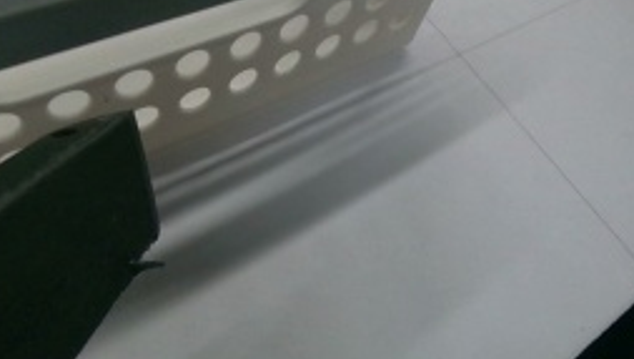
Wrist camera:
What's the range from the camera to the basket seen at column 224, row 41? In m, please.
about 0.135 m

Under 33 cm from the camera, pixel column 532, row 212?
yep

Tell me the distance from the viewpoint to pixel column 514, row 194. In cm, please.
about 17.9 cm

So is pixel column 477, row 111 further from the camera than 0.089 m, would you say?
yep

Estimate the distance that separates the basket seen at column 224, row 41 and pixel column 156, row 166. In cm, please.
about 5.0 cm

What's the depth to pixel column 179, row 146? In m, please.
about 0.171 m

